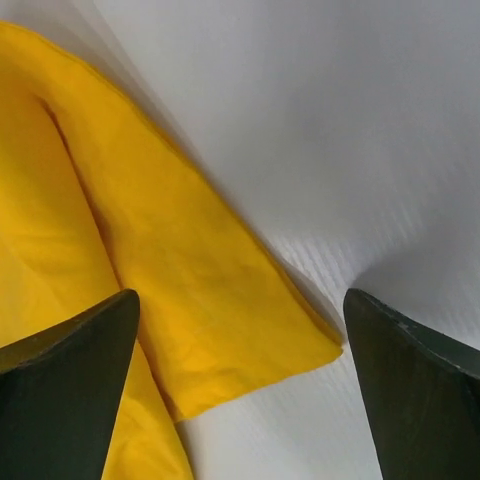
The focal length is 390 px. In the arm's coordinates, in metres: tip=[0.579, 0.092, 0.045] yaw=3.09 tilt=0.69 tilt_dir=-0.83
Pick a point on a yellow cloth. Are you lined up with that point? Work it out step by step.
Yellow cloth: at (66, 204)
Where the gripper would land if lowered straight down: (263, 278)
Gap right in the image ≈ -0.089 m
Gap up in the image ≈ 0.022 m
Image right, in the arm's axes = (cos(yaw), sin(yaw)) = (cos(3.09), sin(3.09)) = (-0.999, 0.052)
Image up, in the arm's axes = (-sin(yaw), cos(yaw)) = (-0.052, -0.999)
Move = gap right × image right + gap up × image up = -0.089 × (-0.999, 0.052) + 0.022 × (-0.052, -0.999) = (0.088, -0.027) m
Goal = tip + move = (0.579, 0.092) + (0.088, -0.027) = (0.667, 0.065) m
Length of the move = √(0.088² + (-0.027)²) = 0.092 m
Lined up (within 0.02 m)? 0.092 ≥ 0.02, so no
